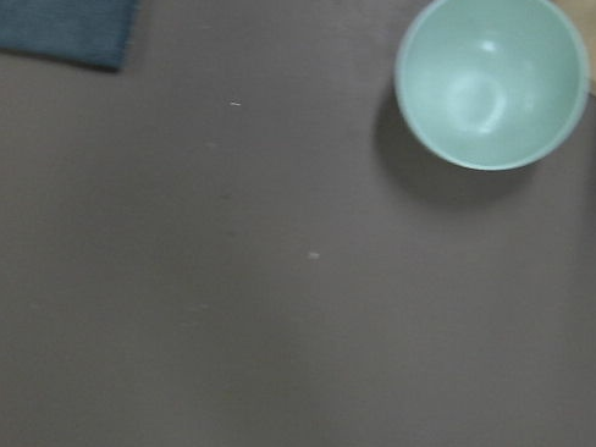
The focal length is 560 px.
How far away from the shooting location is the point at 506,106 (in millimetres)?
443

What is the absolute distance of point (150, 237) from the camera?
454 millimetres

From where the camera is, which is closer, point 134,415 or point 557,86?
point 557,86

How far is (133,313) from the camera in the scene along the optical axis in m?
0.451

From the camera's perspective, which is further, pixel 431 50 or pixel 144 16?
pixel 144 16

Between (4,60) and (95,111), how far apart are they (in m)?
0.085

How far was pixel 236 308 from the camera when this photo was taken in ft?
1.475

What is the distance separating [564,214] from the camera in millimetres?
449

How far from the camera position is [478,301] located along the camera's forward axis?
447 millimetres

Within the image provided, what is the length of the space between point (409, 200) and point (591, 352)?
0.622 ft

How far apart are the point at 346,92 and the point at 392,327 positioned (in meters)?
0.193

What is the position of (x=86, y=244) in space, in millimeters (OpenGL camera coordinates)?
(-169, -17, -454)

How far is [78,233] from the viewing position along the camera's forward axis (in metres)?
0.455

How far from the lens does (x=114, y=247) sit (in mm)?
454

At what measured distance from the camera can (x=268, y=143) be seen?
45.6cm

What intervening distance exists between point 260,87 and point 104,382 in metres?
0.267

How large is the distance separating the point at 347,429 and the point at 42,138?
0.337m

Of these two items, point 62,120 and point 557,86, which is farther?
point 62,120

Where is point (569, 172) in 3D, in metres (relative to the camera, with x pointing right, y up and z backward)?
(0.219, 0.041, -0.451)

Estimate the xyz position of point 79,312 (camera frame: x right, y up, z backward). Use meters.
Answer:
(-0.173, -0.071, -0.451)
